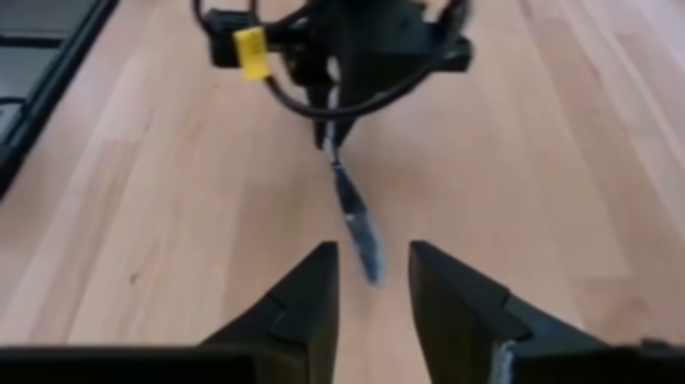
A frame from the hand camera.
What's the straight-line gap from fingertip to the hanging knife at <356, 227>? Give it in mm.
~198 mm
